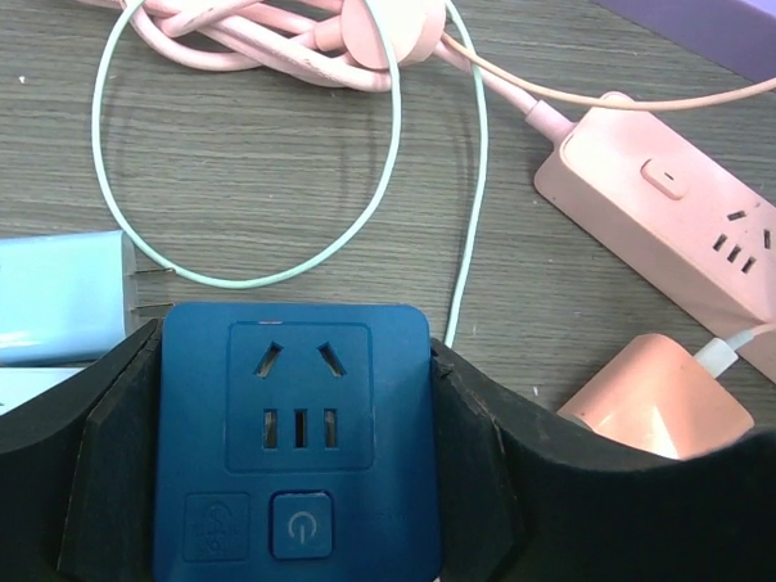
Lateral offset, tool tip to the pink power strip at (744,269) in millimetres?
right 160 mm
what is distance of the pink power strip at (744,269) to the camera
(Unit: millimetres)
201 mm
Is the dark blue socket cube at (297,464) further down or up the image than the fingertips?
down
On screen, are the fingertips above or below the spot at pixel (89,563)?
above
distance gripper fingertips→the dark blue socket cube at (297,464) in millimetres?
41 mm
